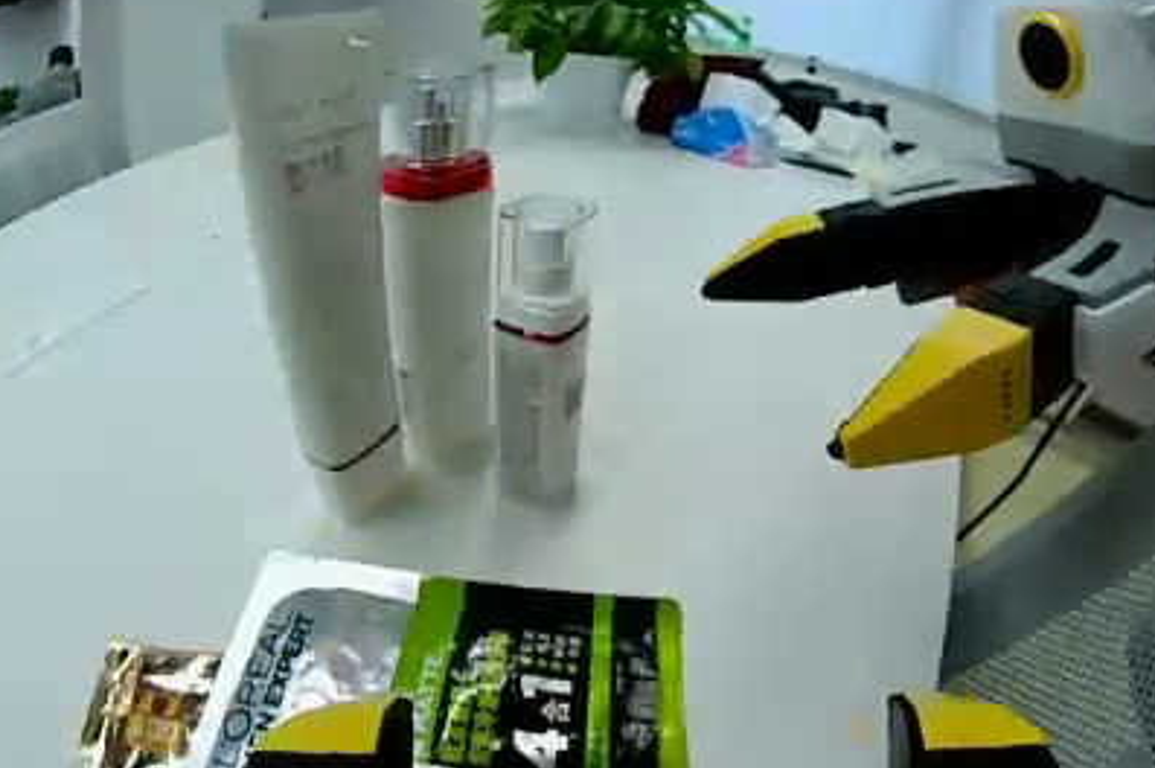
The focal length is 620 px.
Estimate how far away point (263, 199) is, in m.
0.14
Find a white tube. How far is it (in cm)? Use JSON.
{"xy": [301, 74], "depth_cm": 12.9}
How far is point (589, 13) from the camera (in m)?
0.69
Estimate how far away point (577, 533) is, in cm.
24.5
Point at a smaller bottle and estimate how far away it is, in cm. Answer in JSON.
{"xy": [542, 321], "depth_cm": 19.7}
